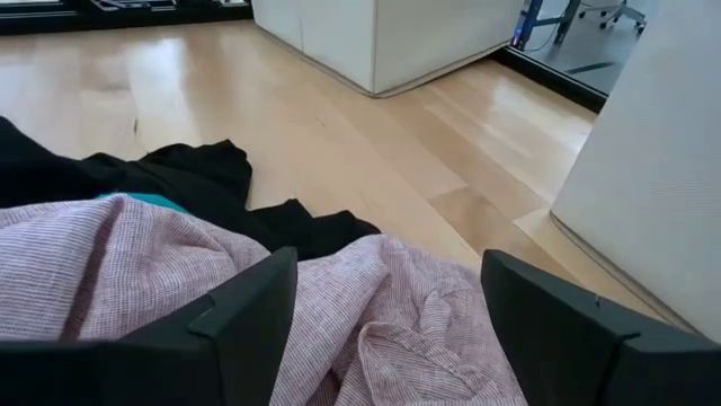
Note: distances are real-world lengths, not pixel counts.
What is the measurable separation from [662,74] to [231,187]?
0.917ft

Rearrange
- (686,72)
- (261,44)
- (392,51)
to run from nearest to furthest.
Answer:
1. (686,72)
2. (392,51)
3. (261,44)

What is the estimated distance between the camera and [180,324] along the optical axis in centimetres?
6.0

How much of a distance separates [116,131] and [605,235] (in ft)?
1.419

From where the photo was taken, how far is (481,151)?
14.45 inches

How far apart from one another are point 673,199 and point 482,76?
0.341 metres

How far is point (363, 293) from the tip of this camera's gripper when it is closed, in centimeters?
5.8

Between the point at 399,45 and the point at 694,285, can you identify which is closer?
the point at 694,285

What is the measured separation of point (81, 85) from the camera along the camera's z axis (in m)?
0.413

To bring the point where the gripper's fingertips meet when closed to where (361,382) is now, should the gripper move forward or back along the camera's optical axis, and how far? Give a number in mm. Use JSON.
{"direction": "forward", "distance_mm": 30}

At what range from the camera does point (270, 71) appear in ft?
1.541

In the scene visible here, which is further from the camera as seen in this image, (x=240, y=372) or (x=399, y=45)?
(x=399, y=45)

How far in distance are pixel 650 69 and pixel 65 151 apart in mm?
441

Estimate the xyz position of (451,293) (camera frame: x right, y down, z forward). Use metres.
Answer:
(0.046, 0.047, 0.192)

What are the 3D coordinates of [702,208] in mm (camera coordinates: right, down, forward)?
(189, 2, 201)

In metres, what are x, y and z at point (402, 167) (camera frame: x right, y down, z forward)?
(0.037, -0.034, 0.338)

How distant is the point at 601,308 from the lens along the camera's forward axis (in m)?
0.069

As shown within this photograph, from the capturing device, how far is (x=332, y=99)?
0.424m

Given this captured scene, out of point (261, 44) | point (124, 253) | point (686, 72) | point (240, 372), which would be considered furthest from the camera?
point (261, 44)

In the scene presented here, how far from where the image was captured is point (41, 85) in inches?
16.06

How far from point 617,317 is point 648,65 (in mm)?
202

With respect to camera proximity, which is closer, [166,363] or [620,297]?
[166,363]

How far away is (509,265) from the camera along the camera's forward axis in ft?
0.296

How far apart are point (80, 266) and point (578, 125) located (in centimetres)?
47.2

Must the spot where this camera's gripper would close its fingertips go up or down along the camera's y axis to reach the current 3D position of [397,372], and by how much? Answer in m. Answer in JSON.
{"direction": "down", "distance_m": 0.050}

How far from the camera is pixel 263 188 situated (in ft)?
0.990

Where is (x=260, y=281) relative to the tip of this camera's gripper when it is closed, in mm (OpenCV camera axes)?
(-32, -2, -32)
